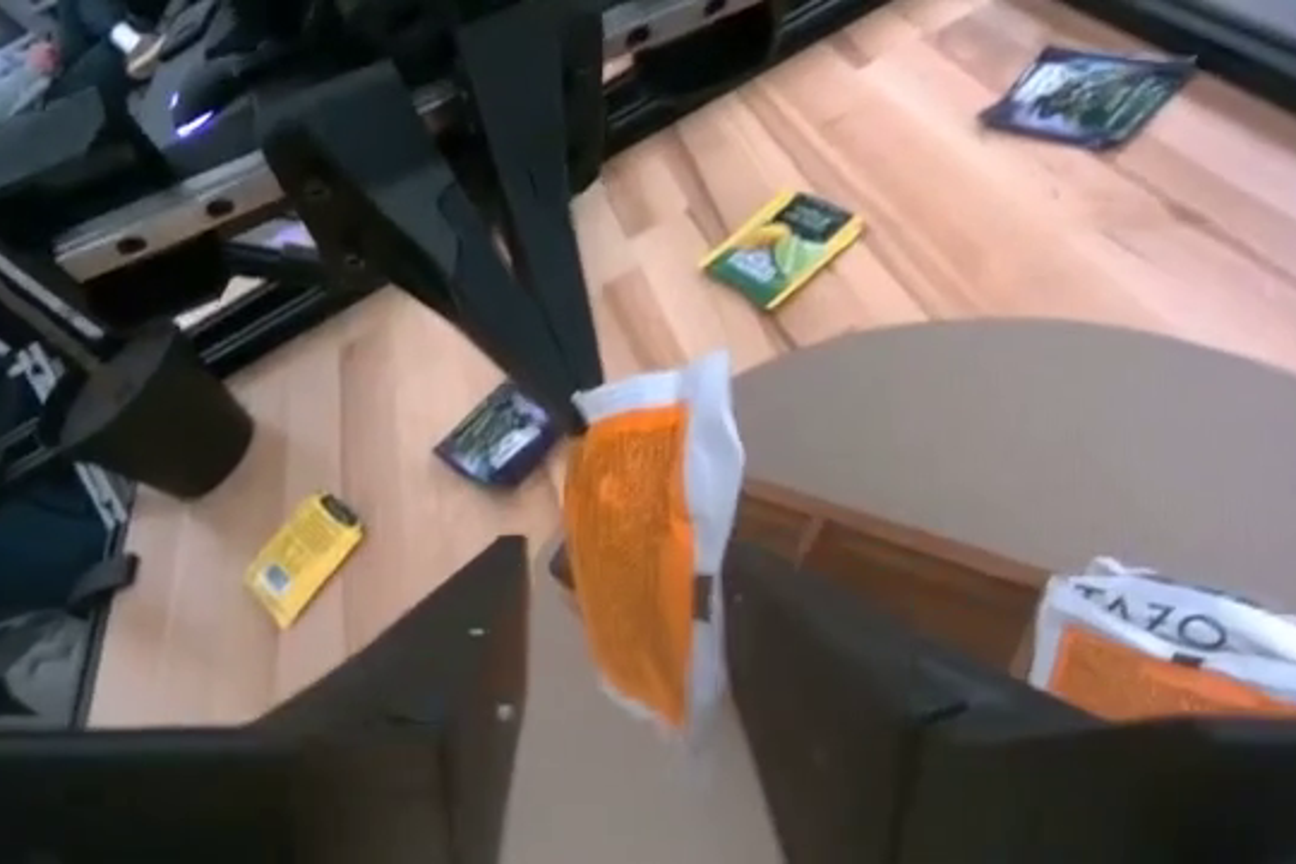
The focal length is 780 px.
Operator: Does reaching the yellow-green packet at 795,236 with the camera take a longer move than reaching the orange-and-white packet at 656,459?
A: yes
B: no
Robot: A: yes
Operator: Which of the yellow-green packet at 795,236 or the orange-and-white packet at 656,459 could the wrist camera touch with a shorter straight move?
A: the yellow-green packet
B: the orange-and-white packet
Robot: B: the orange-and-white packet
